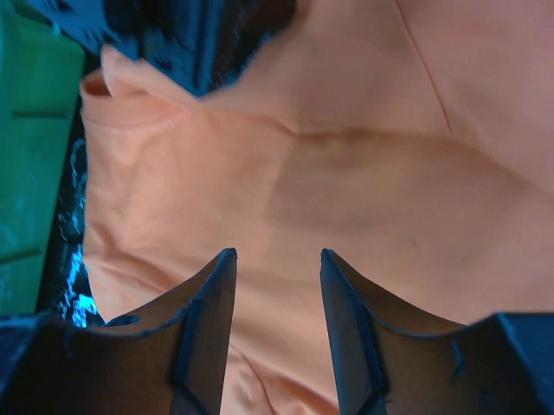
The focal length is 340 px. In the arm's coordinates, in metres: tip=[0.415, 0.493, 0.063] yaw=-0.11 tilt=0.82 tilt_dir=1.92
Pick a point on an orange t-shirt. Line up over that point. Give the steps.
Orange t-shirt: pixel (383, 134)
Spot straight below the gripper: (311, 235)
Offset right in the picture ≈ 0.036 m
Offset up in the picture ≈ 0.053 m
Picture right, in the arm's axes = (cos(yaw), sin(yaw)) = (cos(-0.11), sin(-0.11)) = (0.994, -0.110)
Picture up, in the arm's axes = (-sin(yaw), cos(yaw)) = (0.110, 0.994)
Move = offset right × picture right + offset up × picture up = 0.036 × (0.994, -0.110) + 0.053 × (0.110, 0.994) = (0.042, 0.049) m
Target = tip + move = (0.415, 0.493) + (0.042, 0.049) = (0.457, 0.542) m
Length of the move = √(0.042² + 0.049²) = 0.065 m
Lined up before the move (within 0.02 m)? 0.065 ≥ 0.02, so no
